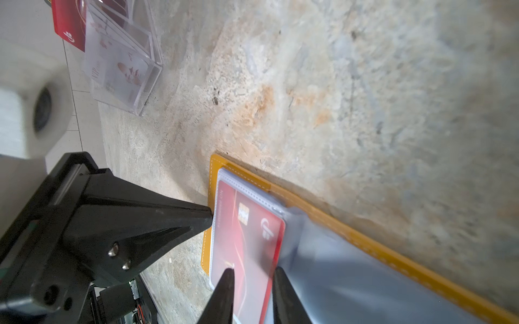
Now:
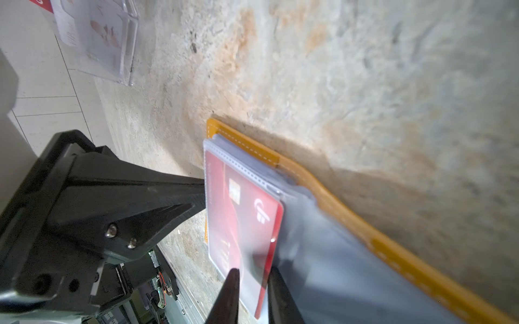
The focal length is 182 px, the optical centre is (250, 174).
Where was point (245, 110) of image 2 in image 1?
[259, 157]
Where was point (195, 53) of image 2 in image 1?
[216, 104]
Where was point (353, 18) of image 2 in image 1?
[349, 111]
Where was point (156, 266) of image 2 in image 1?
[135, 297]
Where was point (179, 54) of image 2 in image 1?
[200, 102]
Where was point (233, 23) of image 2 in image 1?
[254, 92]
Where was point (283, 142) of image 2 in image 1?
[291, 188]
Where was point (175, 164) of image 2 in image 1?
[179, 192]
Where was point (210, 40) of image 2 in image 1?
[232, 98]
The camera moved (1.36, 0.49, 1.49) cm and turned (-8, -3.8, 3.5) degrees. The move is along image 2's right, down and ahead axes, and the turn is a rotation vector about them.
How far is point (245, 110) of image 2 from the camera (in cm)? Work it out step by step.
In image 1: (259, 157)
Lens distortion: small
Without the rotation = (259, 157) rotated by (8, 3.8, -3.5) degrees = (270, 130)
Parallax in x = 270 - 245 = 25 px
Pixels from centre = 270 - 250 = 20 px
Depth = (focal length * move right - pixels from centre * move ahead) / parallax = (182 * 1.36 - 20 * 1.49) / 25 = (247.52 - 29.8) / 25 = 217.72 / 25 = 8.7 cm
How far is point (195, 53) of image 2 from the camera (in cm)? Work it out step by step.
In image 1: (216, 104)
Lens distortion: small, but non-square pixels can throw off triangulation
Depth by eye ≈ 10.9 cm
